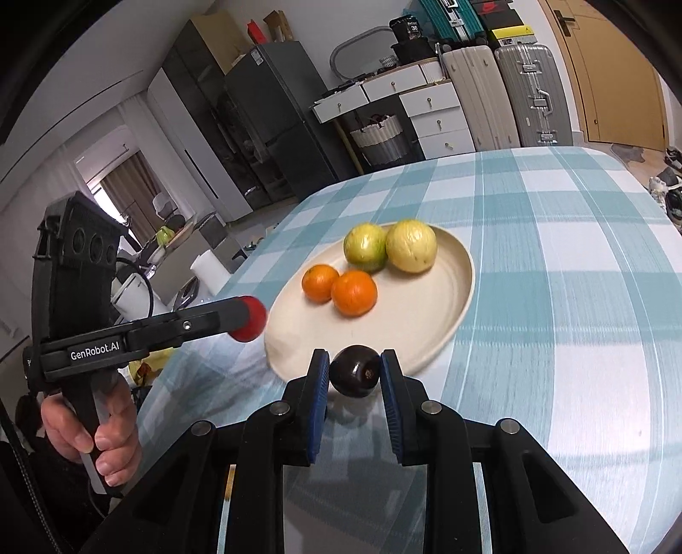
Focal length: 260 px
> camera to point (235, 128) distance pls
Point (235, 128) sits 77.6 in from the camera.
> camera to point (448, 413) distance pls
Point (448, 413) sits 2.9 in from the camera.
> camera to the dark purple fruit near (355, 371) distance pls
The dark purple fruit near (355, 371) sits 4.4 in from the camera.
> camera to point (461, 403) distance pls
Point (461, 403) sits 5.7 in from the camera.
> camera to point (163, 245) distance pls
Point (163, 245) sits 43.0 in from the camera.
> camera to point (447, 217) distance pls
Point (447, 217) sits 11.6 in from the camera.
